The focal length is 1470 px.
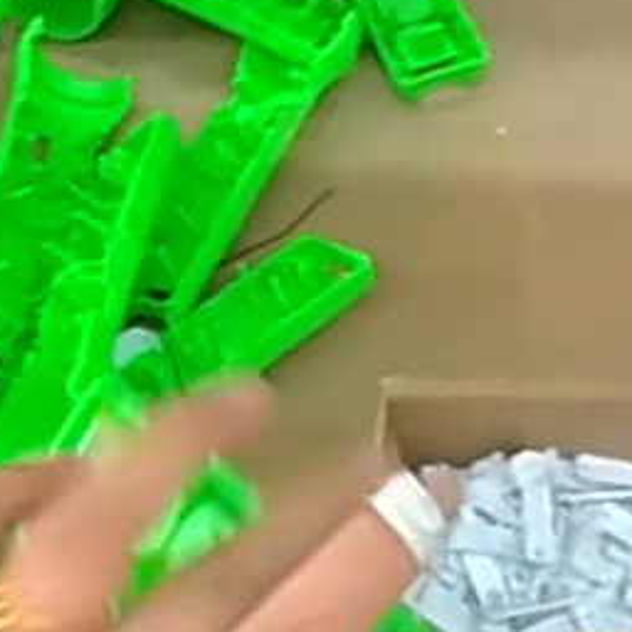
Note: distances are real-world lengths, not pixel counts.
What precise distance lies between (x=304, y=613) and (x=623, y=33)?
0.46 metres

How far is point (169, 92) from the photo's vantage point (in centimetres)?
65.7

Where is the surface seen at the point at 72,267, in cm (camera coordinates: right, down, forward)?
(-8.9, -1.8, 54.1)

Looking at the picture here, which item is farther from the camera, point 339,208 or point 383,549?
point 339,208

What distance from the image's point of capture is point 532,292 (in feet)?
1.95

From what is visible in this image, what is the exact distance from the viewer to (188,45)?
0.67 meters

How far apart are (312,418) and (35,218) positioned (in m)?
0.14

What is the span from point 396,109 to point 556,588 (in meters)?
0.25

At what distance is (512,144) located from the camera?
0.62 meters

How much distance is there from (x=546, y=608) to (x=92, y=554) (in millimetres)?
234

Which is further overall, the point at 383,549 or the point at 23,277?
the point at 23,277

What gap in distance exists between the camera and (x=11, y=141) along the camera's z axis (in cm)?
59.0

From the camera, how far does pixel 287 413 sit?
0.56 meters

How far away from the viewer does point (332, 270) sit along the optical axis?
55.9cm

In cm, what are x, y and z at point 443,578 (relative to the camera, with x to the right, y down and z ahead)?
(4.0, 8.3, 47.1)

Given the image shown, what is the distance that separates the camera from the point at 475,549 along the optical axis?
0.47 metres

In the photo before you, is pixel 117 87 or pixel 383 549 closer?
pixel 383 549

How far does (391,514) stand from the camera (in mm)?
282

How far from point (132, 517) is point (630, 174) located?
387mm

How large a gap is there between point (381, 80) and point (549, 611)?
270mm

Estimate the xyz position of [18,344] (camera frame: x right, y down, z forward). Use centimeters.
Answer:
(-11.1, 1.0, 55.5)
